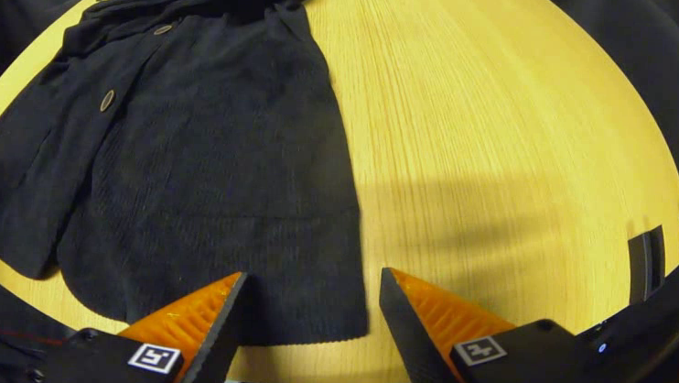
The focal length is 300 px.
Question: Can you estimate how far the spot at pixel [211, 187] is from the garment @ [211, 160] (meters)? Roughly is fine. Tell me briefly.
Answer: Straight line: 0.02 m.

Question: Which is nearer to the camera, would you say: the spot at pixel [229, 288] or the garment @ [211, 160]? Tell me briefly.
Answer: Looks like the spot at pixel [229, 288].

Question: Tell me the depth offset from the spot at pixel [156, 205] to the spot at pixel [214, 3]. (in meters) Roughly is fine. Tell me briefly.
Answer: About 0.08 m.

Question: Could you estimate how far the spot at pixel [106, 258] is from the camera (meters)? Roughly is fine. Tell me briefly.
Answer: I'd estimate 0.13 m.

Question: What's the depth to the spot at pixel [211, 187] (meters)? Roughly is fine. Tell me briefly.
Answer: Maybe 0.16 m.

